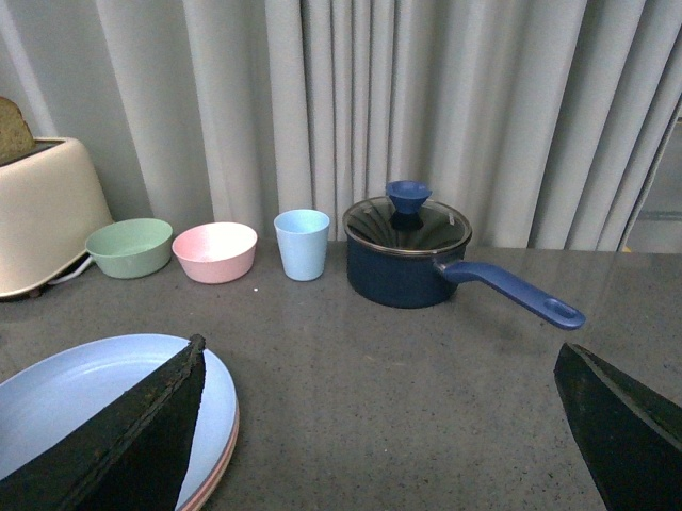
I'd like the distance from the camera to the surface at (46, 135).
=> About 646 millimeters.
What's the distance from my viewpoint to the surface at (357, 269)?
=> About 559 millimeters from the camera.
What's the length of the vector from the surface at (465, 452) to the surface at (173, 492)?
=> 332 millimeters
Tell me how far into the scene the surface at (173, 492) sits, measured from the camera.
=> Somewhere near 86 millimeters.
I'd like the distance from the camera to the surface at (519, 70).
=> 582 millimeters from the camera.
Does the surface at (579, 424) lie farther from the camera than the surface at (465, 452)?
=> No.
